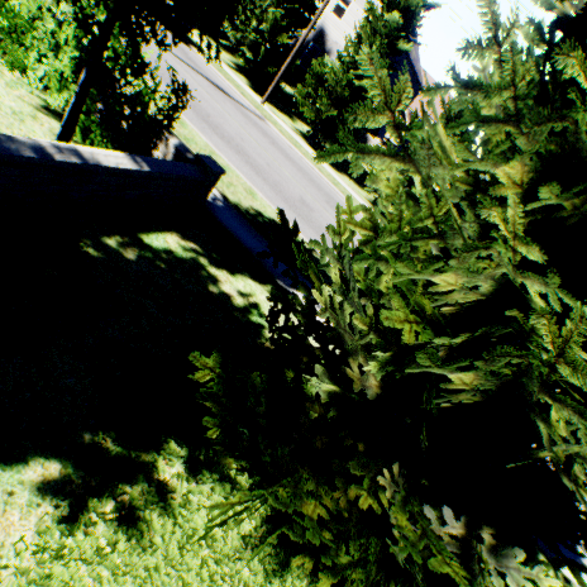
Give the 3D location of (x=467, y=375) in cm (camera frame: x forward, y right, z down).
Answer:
(220, 98, 46)

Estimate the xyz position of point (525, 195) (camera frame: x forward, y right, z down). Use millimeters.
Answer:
(2482, 1413, -582)

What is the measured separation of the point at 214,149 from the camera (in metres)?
11.5

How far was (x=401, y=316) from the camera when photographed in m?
2.50

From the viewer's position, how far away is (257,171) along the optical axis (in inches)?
519

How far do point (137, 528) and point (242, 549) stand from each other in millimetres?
1011

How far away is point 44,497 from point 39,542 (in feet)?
1.06

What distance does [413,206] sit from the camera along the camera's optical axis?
308 cm

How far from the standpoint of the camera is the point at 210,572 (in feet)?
10.4

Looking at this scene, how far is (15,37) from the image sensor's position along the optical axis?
7.01 m

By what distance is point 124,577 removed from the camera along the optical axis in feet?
9.31

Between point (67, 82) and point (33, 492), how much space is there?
6.36 m

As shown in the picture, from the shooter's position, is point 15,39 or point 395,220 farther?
point 15,39

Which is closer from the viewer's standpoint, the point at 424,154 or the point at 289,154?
the point at 424,154

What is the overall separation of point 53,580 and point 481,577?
9.47ft

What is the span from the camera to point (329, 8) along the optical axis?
95.8 feet

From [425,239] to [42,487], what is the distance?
10.9 feet

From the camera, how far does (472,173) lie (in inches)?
105

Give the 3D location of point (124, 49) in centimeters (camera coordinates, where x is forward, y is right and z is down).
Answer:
(653, -248, -356)

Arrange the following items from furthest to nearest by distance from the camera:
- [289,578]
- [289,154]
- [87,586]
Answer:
[289,154], [289,578], [87,586]

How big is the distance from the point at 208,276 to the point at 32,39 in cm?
459

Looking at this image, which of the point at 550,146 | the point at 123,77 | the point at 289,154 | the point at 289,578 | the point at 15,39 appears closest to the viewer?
the point at 550,146
